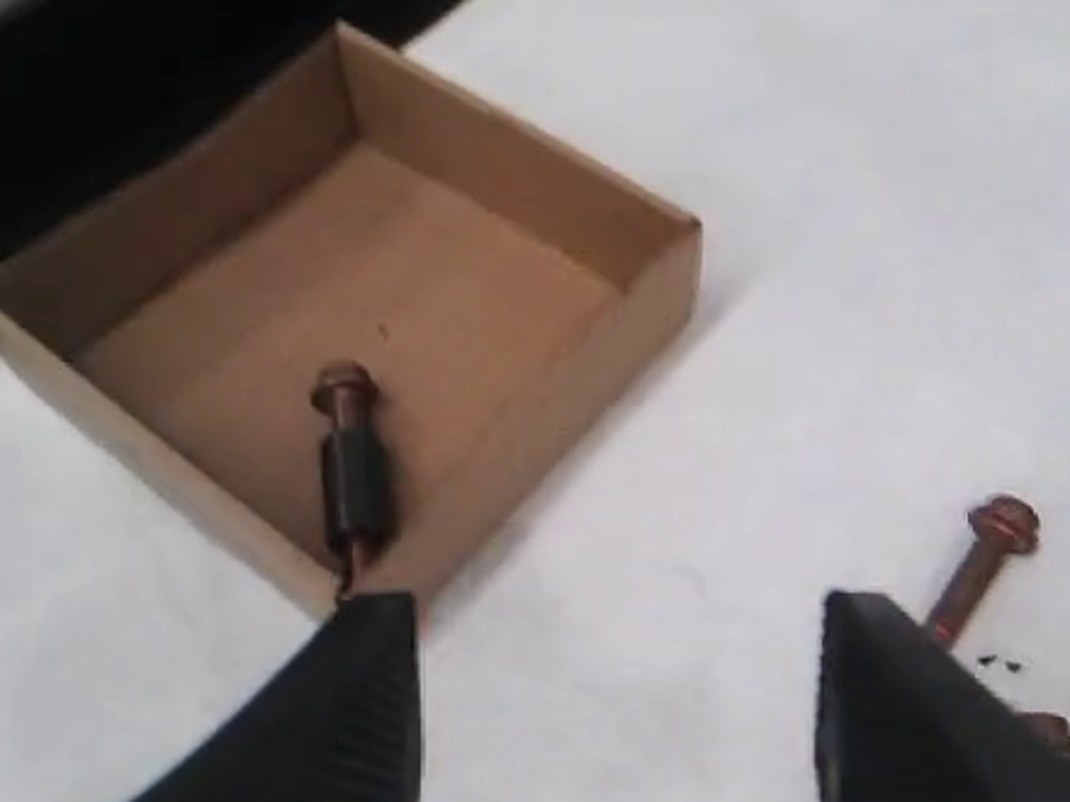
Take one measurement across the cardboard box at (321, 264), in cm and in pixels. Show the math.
True size: about 15.1 cm
Endpoints: (194, 147), (546, 471)
Size in pixels = sqrt((546 - 194)^2 + (471 - 147)^2) = 478 px
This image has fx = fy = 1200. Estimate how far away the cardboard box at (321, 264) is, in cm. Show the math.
Distance from the camera = focal length * true size / size in pixels = 1200 * 15.1 / 478 = 37.9 cm
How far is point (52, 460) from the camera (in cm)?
36.0
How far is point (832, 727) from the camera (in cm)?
11.1
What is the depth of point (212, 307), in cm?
38.9
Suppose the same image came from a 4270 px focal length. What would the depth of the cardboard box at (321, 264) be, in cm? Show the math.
Distance from the camera = focal length * true size / size in pixels = 4270 * 15.1 / 478 = 134.9 cm
